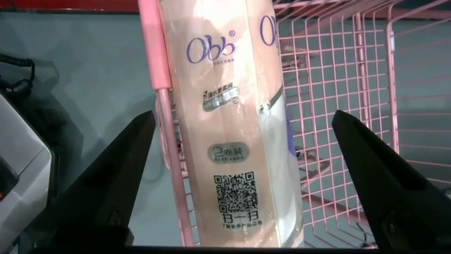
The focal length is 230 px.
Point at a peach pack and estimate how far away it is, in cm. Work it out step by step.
Position in the image: (232, 141)
Opposite edges: (180, 130), (285, 114)
Size in the image = sqrt((285 - 180)**2 + (130 - 114)**2) = 106 px
Physical size ~ 7.4 cm
Distance from the camera = focal length * physical size / size in the image = 230 * 7.4 / 106 = 16.1 cm
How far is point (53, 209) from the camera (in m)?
0.07
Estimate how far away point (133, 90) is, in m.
0.83
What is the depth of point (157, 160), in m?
0.87
